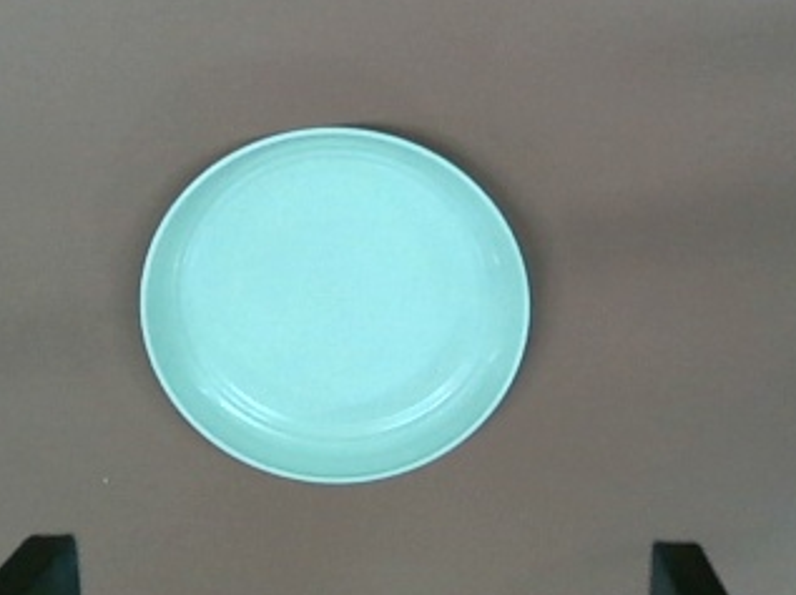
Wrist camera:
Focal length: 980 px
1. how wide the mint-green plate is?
~19.9cm.
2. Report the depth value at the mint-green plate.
~51.9cm.
